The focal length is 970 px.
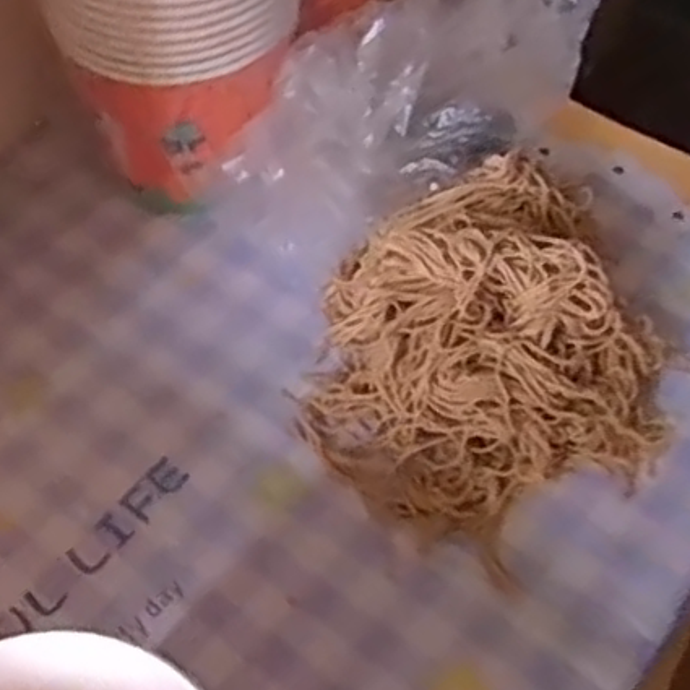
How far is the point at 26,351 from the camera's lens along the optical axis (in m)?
0.634

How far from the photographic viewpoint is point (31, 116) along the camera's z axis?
0.742m

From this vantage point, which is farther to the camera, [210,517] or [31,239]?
[31,239]

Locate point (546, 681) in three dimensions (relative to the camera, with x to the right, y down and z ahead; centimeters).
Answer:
(11.0, 18.5, 53.4)

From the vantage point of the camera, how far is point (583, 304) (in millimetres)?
610

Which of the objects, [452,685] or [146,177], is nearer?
[452,685]

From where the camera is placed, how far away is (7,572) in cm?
55.0

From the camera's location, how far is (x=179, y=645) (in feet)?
1.734

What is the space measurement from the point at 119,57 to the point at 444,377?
276 millimetres

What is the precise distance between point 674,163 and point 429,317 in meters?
0.297

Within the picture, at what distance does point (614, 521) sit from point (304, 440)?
193 mm

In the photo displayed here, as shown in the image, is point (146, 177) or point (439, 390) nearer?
point (439, 390)

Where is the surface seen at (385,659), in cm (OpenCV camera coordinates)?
(2.2, 17.3, 52.9)

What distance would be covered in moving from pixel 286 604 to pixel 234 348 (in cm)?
18.0

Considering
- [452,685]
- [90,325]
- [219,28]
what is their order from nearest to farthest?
[452,685] → [219,28] → [90,325]

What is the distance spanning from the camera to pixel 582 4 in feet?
2.487

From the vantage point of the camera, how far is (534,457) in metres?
0.582

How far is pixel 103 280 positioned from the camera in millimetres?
674

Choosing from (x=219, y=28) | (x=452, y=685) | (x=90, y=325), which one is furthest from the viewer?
(x=90, y=325)

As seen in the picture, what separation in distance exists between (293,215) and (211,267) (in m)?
0.081

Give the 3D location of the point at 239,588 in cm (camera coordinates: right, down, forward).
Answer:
(-6.1, 14.0, 55.0)

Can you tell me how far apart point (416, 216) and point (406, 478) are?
0.190 meters

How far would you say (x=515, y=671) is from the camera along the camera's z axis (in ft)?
1.755
